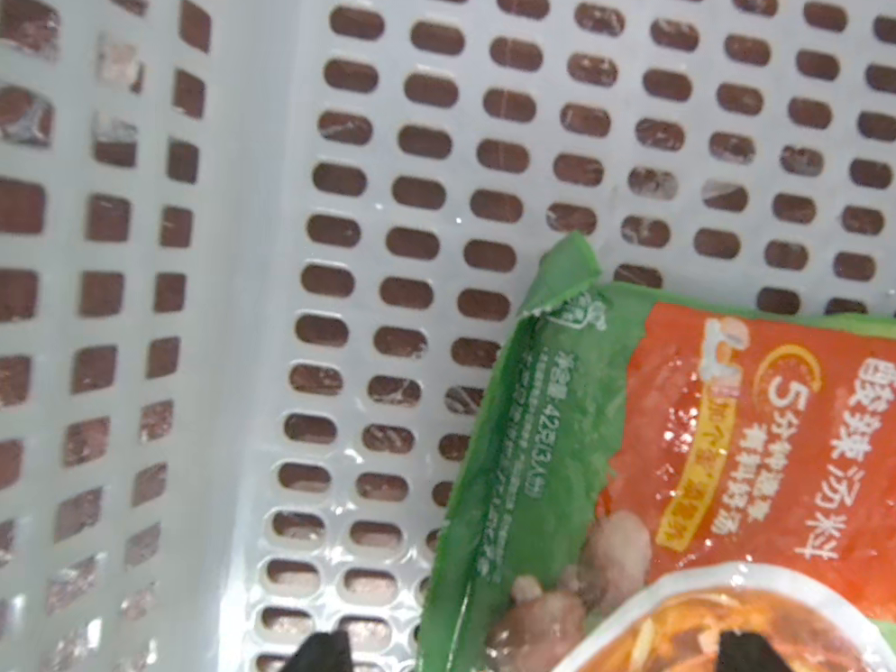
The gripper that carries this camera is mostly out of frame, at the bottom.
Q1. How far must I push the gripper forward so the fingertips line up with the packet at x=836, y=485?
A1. 0.042 m

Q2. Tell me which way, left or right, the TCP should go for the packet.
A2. right

